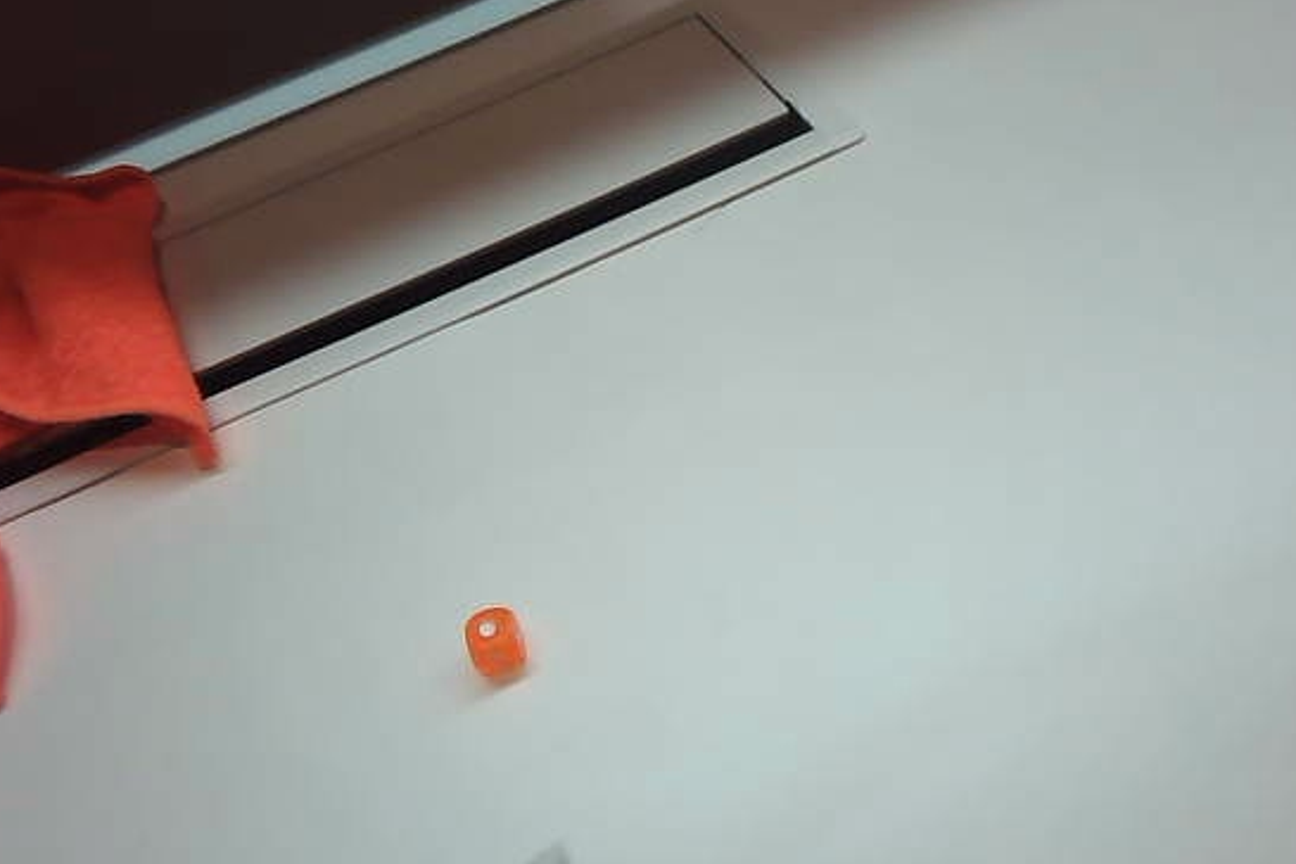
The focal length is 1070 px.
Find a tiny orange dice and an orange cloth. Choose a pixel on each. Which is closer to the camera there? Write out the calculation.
Tiny orange dice: at (494, 639), depth ≈ 25.1 cm
Orange cloth: at (24, 307), depth ≈ 34.2 cm
Compare the depths: 25.1 < 34.2
Closer: tiny orange dice
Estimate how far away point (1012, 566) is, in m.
0.251
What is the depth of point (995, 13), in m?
0.381
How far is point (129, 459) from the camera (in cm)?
32.7
